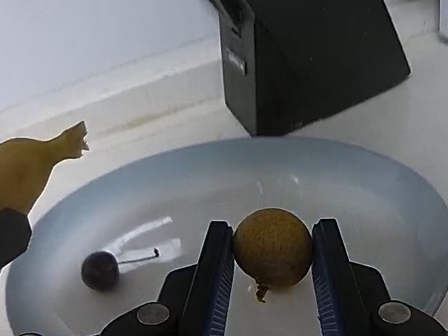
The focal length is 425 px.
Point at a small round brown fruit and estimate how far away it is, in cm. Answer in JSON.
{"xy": [271, 249], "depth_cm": 10.8}
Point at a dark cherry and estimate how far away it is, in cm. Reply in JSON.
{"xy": [96, 267], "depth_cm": 25.4}
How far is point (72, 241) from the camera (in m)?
0.299
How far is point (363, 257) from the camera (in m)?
0.256
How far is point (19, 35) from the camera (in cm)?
35.8
